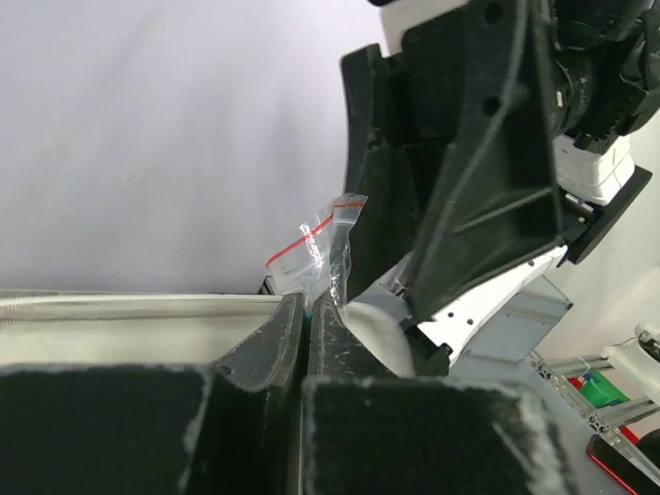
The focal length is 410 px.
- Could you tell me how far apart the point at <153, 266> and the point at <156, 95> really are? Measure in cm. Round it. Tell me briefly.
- Just about 24 cm.
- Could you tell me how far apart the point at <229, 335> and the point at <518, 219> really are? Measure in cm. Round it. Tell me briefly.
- Just about 45 cm.
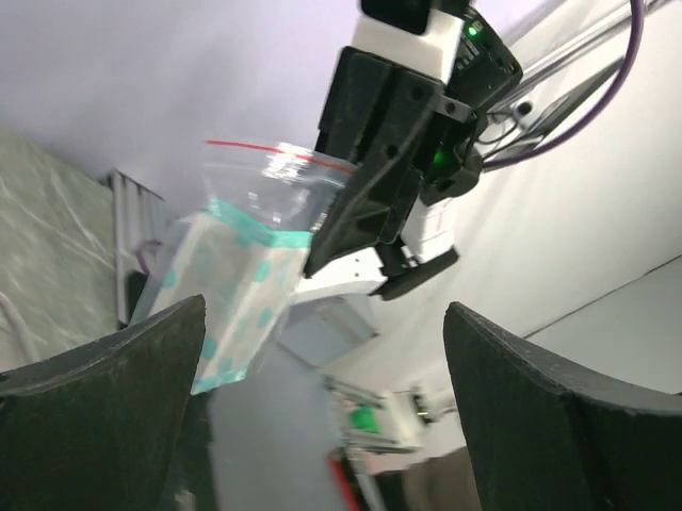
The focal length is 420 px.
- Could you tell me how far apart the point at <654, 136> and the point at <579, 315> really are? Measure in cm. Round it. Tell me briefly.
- Just about 133 cm.
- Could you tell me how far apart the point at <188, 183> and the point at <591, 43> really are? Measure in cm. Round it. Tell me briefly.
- Just about 74 cm.
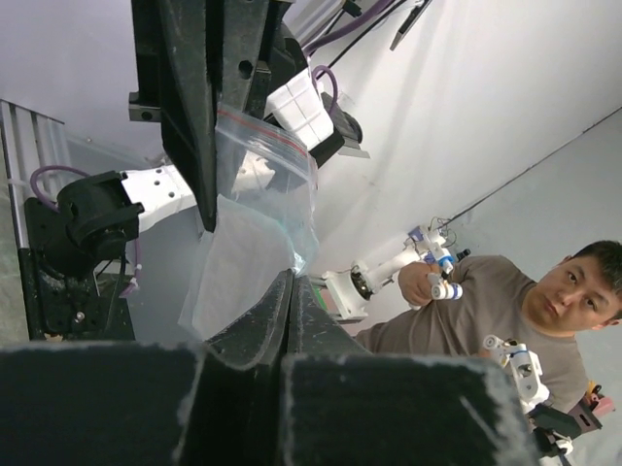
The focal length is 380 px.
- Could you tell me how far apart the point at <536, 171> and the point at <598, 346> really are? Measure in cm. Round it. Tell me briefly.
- Just about 101 cm.
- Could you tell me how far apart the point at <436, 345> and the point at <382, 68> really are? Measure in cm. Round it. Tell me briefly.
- Just about 78 cm.
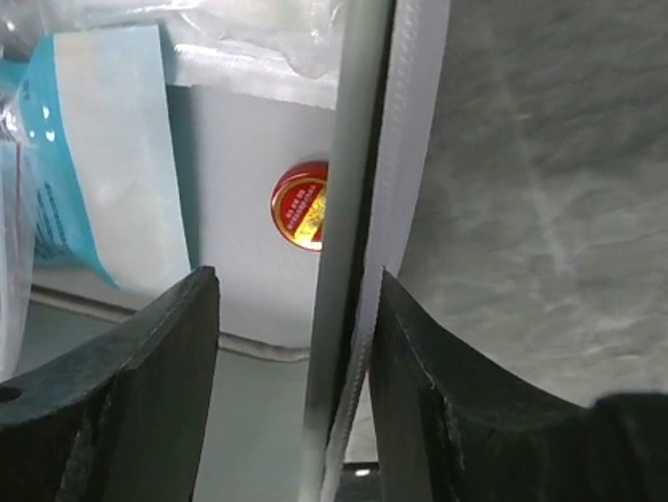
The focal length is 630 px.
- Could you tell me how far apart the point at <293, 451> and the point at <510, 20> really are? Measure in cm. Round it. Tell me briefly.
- Just about 13 cm.
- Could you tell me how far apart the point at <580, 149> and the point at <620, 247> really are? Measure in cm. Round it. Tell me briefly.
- Just about 3 cm.
